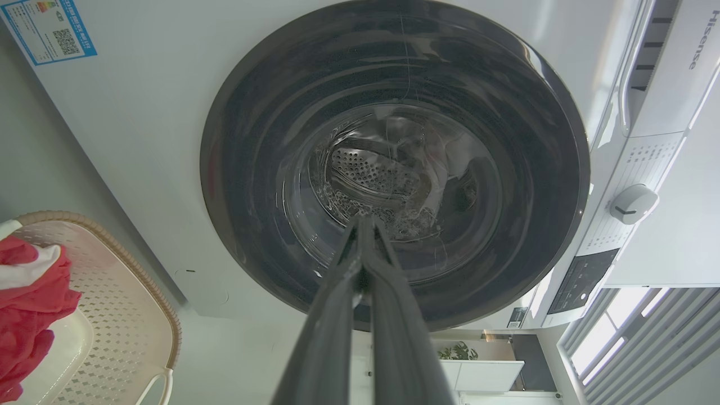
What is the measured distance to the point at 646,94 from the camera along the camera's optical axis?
291 mm

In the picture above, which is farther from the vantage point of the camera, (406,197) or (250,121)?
(406,197)

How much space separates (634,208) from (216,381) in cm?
100.9

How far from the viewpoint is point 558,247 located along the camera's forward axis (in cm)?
34.7

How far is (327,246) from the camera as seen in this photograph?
0.481 meters

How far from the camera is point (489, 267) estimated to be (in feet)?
1.352

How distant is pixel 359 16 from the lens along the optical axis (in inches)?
9.89

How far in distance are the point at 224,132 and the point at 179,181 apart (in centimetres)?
14.2

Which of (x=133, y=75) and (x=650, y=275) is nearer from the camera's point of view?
(x=133, y=75)

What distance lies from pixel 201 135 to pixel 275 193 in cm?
11.8

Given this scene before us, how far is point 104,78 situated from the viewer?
0.325m

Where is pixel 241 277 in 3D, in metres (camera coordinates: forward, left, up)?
(0.514, 0.226, -0.120)

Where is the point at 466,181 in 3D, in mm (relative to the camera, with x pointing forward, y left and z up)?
(377, -144, 45)

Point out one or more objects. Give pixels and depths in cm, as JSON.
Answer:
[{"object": "basket", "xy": [124, 315], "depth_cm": 39.3}]

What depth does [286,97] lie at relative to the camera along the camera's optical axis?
0.301m

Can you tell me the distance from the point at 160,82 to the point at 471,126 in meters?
0.373

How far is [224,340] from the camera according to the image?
79.7 cm
